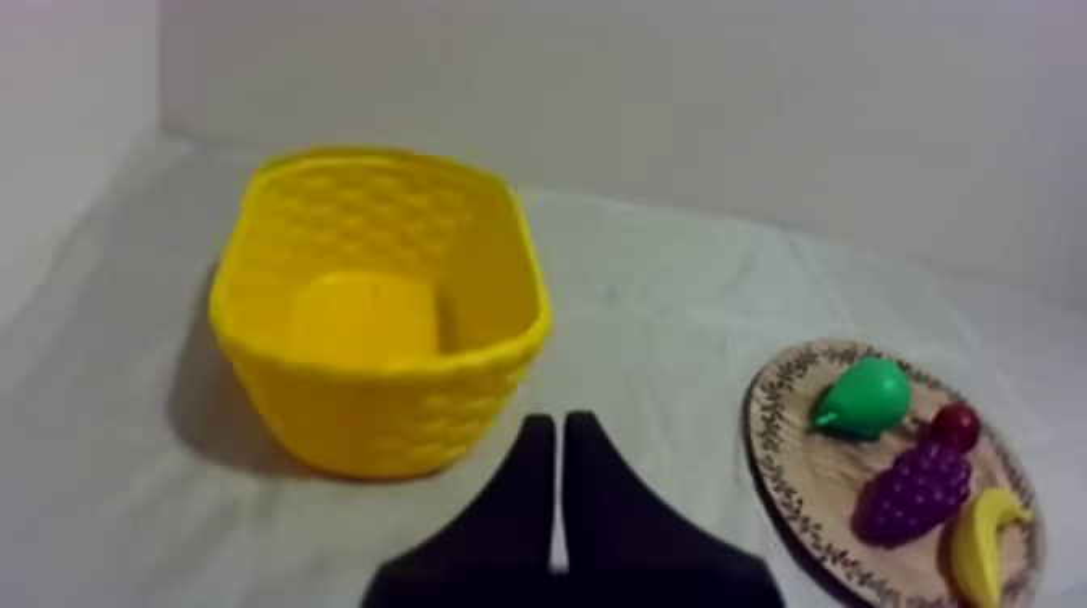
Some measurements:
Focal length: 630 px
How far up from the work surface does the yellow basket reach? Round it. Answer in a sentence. It's 12 cm tall.
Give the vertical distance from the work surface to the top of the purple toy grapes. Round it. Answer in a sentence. Its top is 6 cm up.
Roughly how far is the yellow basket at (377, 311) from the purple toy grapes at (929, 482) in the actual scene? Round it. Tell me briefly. Approximately 45 cm.
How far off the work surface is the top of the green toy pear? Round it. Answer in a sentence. It reaches 6 cm.
